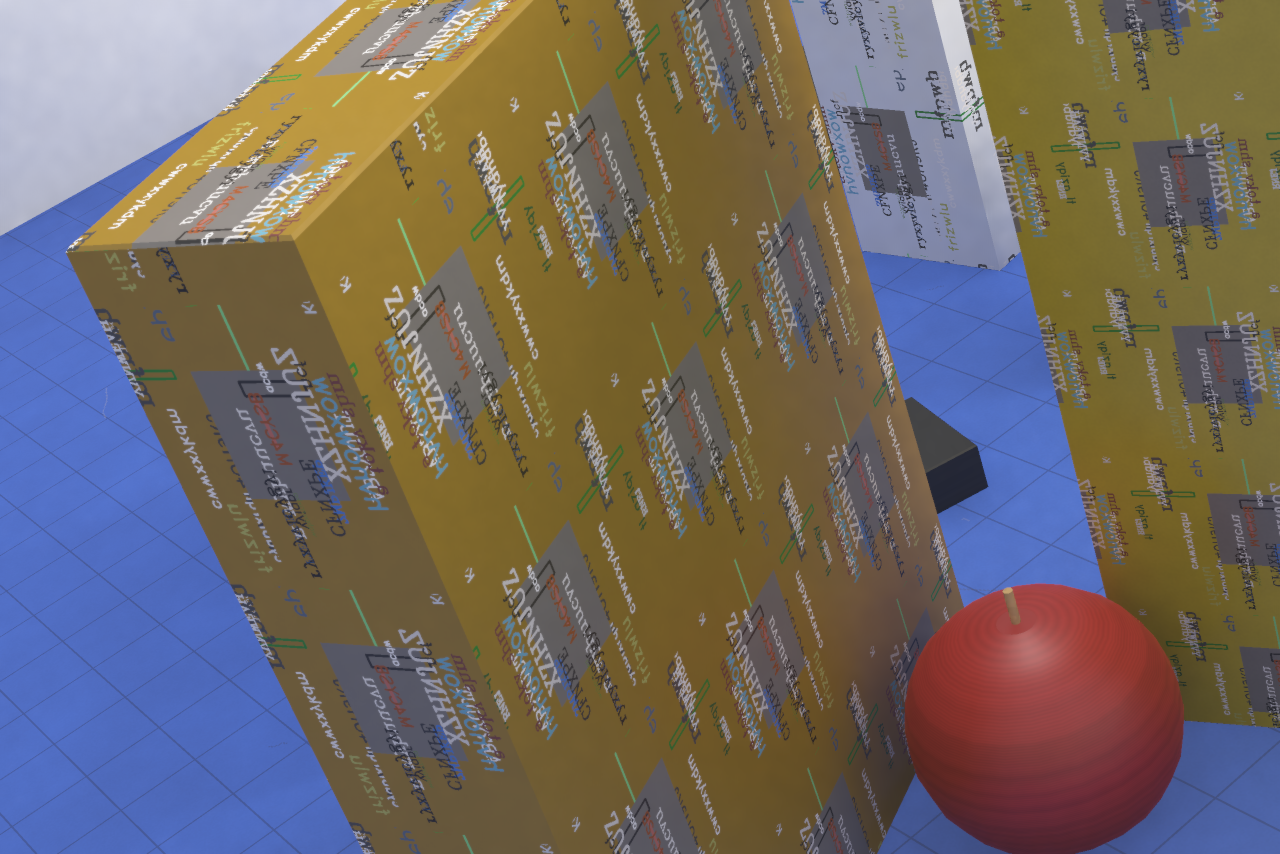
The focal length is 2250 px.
Input: 90 cm — is the surface at (x=880, y=454) closer than that to the camera?
Output: yes
Input: Do you think the surface at (x=970, y=366) or the surface at (x=249, y=387) is closer to the camera?
Output: the surface at (x=249, y=387)
Input: What's the additional depth of the surface at (x=1037, y=347) compared with the surface at (x=1145, y=167) in centimetres?
Output: about 28.2 cm
Input: The surface at (x=305, y=150) is how far from the camera in centimetres?
Output: about 43.2 cm
Input: How far do you reckon the surface at (x=249, y=387) is from the surface at (x=305, y=150) in centimetres?
Output: about 4.7 cm
Input: So how far away from us is the surface at (x=576, y=846) in this picture in centimetres?
Output: about 48.1 cm
Input: What is the true 3D distance from the surface at (x=1145, y=167) to the surface at (x=880, y=454) in centimetres?
Output: about 12.6 cm
Input: The surface at (x=576, y=846) to the surface at (x=1037, y=347), how far in centimetres?
Output: about 37.7 cm
